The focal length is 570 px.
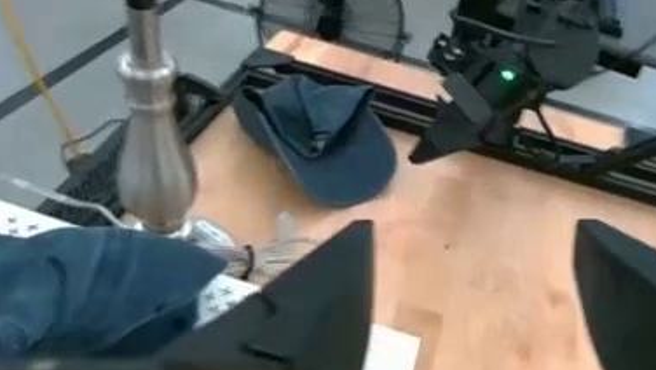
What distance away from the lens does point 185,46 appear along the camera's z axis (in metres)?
2.553

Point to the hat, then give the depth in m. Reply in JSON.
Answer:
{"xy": [14, 283], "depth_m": 0.317}

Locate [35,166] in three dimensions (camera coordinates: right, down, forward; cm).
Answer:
(-88.3, -6.2, 188.9)

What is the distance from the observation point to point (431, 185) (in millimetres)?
722

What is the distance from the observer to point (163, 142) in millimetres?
439

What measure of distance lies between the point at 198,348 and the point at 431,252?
591 mm

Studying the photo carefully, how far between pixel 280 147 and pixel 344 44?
166.6 centimetres

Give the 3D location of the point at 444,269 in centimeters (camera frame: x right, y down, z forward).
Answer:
(12.9, 9.3, 62.0)

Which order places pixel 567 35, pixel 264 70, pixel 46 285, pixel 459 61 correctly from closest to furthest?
pixel 46 285
pixel 567 35
pixel 459 61
pixel 264 70

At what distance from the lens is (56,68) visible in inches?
90.56

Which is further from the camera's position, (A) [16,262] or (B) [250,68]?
(B) [250,68]

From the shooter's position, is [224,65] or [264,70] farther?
[224,65]

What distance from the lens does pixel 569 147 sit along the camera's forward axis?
2.596ft

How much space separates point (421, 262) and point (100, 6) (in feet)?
8.391

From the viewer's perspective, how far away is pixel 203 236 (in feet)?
1.793

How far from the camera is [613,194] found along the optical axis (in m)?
0.752

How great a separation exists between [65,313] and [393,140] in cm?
54.3

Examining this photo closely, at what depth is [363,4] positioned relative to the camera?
2153 millimetres
